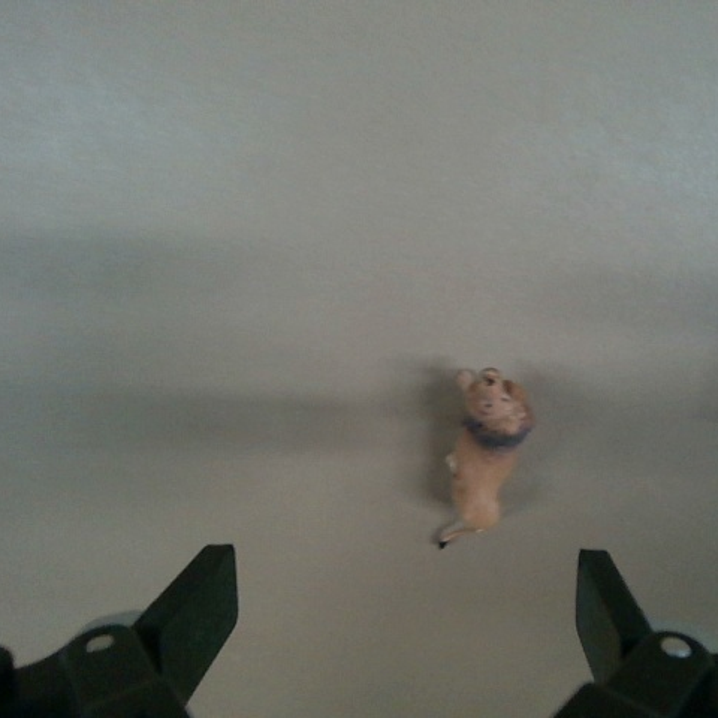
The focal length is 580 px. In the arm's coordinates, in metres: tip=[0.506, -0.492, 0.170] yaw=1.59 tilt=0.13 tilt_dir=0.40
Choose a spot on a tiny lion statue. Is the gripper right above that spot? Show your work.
Tiny lion statue: pixel (486, 456)
Spot straight below the gripper: (412, 411)
Offset right in the image ≈ 0.037 m
Offset up in the image ≈ -0.008 m
Image right, in the arm's axes = (cos(yaw), sin(yaw)) = (cos(1.59), sin(1.59)) = (-0.019, 1.000)
Image up, in the arm's axes = (-sin(yaw), cos(yaw)) = (-1.000, -0.019)
Move = offset right * image right + offset up * image up = 0.037 * (-0.019, 1.000) + (-0.008) * (-1.000, -0.019) = (0.007, 0.037) m
New position = tip + move = (0.506, -0.492) + (0.007, 0.037) = (0.513, -0.455) m
Length of the move = sqrt(0.007^2 + 0.037^2) = 0.038 m
Lined up (within 0.02 m)? 0.038 >= 0.02, so no
